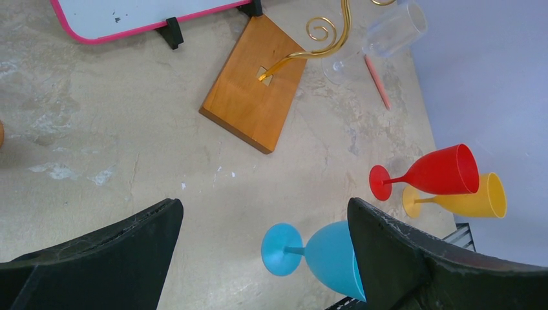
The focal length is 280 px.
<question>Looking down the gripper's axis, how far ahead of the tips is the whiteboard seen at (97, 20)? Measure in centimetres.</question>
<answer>The along-axis distance from the fingertips to the whiteboard seen at (97, 20) works out to 22.0 centimetres.</answer>
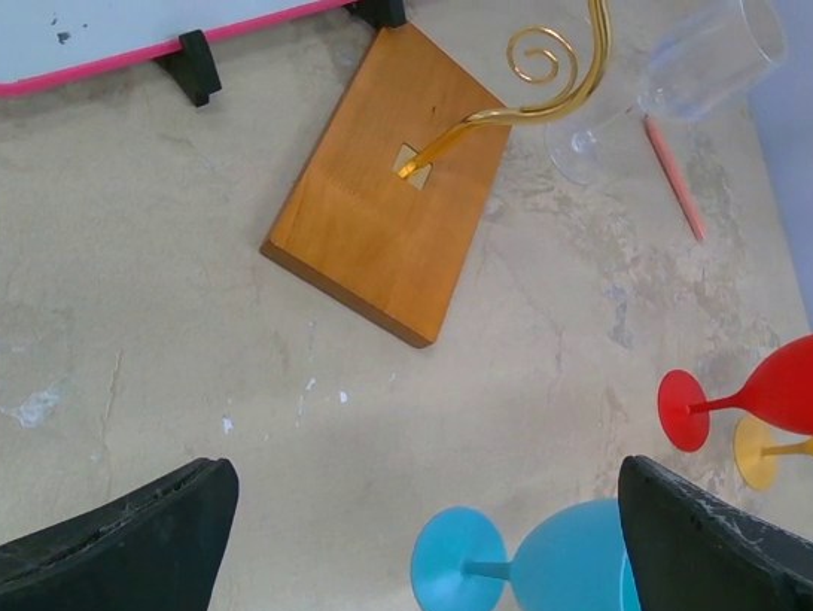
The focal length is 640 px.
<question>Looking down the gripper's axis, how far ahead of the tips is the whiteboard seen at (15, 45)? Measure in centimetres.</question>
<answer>The along-axis distance from the fingertips to the whiteboard seen at (15, 45) works out to 21.6 centimetres.</answer>
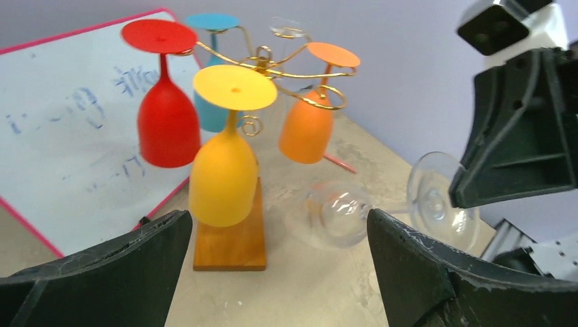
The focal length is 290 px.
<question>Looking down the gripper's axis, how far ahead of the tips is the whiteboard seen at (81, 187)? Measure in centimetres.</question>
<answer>The along-axis distance from the fingertips to the whiteboard seen at (81, 187) works out to 18.2 centimetres.</answer>
